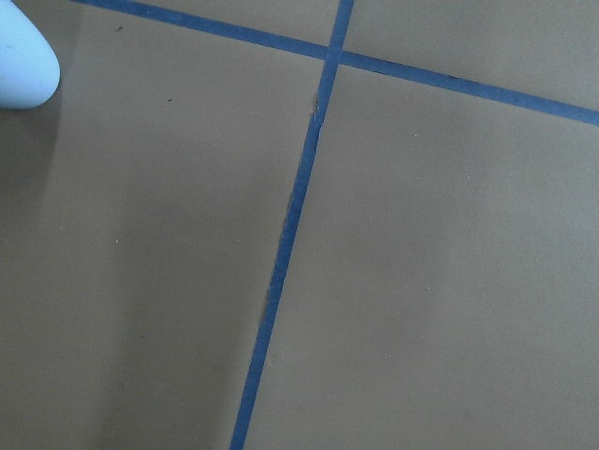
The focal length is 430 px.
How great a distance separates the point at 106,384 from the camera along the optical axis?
0.324m

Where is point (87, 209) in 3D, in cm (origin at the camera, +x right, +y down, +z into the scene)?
(-15.9, -1.0, 32.3)

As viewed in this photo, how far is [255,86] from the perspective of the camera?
320 mm

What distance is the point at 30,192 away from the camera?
0.324m

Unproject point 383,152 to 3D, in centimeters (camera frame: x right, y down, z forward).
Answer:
(6.1, -5.2, 31.9)

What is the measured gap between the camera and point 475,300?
319 mm

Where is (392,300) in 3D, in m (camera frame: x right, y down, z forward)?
(0.068, 0.057, 0.320)

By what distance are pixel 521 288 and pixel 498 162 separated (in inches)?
3.69

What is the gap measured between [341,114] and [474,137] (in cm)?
9.9

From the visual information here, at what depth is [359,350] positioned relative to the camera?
321 millimetres

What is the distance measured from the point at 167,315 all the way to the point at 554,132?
31.6cm

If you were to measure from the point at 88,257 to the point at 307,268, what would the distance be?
164 mm

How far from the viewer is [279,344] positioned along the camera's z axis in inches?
12.67

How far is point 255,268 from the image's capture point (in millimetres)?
322

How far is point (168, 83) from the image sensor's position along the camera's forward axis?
321 millimetres

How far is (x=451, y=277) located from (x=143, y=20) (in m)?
0.297

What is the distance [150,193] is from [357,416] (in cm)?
22.6

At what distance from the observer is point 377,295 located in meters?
0.320
